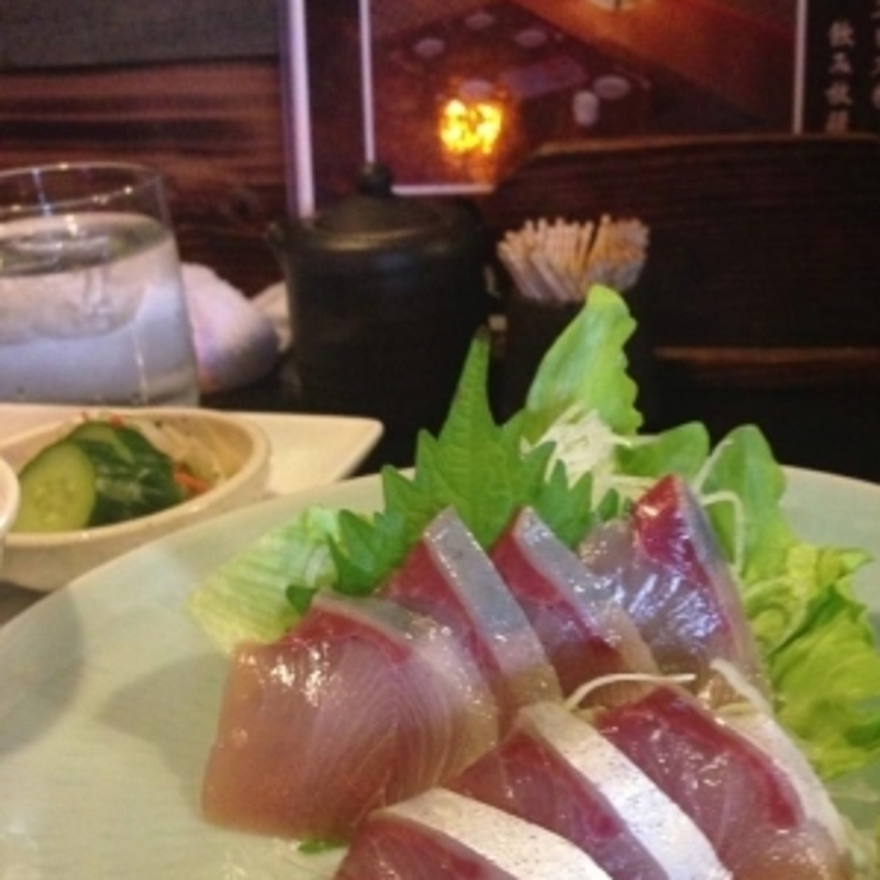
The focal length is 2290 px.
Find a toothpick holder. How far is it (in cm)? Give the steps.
Pixel: (540, 339)
Endpoints: (504, 345), (651, 354)
Apparent span = √((651 − 504)² + (354 − 345)²) = 147 px
Real span ≈ 4.1 cm
Depth = focal length × real span / apparent span = 2290 × 4.1 / 147 = 63.9 cm
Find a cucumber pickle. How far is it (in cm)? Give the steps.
Pixel: (95, 481)
Endpoints: (22, 498), (172, 463)
Apparent span = √((172 − 22)² + (498 − 463)²) = 154 px
Real span ≈ 3.5 cm
Depth = focal length × real span / apparent span = 2290 × 3.5 / 154 = 52.0 cm
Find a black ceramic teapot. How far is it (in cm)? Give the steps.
Pixel: (384, 304)
Endpoints: (381, 166), (387, 460)
Apparent span = √((387 − 381)² + (460 − 166)²) = 294 px
Real span ≈ 8.3 cm
Depth = focal length × real span / apparent span = 2290 × 8.3 / 294 = 64.6 cm
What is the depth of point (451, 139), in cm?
71.5
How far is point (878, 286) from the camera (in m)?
0.667
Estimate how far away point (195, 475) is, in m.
0.548
